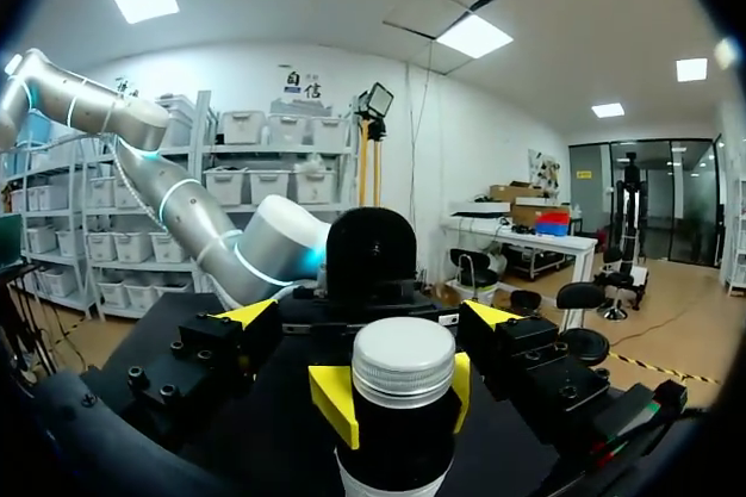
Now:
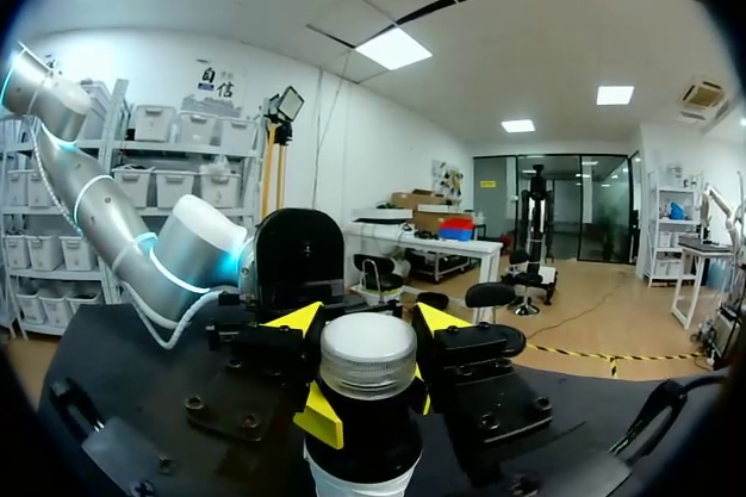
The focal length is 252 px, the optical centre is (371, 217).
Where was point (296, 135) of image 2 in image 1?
[389, 130]
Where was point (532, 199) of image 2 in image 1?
[626, 191]
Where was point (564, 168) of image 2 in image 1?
[656, 156]
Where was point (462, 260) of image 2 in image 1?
[558, 257]
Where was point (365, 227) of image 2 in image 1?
[463, 220]
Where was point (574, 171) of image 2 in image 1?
[666, 158]
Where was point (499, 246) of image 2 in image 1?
[594, 242]
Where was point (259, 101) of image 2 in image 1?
[348, 99]
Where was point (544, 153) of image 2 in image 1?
[635, 139]
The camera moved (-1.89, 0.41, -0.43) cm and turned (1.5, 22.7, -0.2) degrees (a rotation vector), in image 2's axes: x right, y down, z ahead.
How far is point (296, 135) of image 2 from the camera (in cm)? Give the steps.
Match in image 1: (389, 130)
Lens distortion: small
Corrected for the turn = (389, 130) rotated by (-1.5, -22.7, 0.2) degrees = (287, 133)
Parallax in x = 287 - 296 = -9 px, too small to triangulate
Depth ~ 236.2 cm
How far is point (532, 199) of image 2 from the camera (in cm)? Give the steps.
Match in image 1: (626, 191)
Lens distortion: too large to triangulate
Depth ~ 251.1 cm
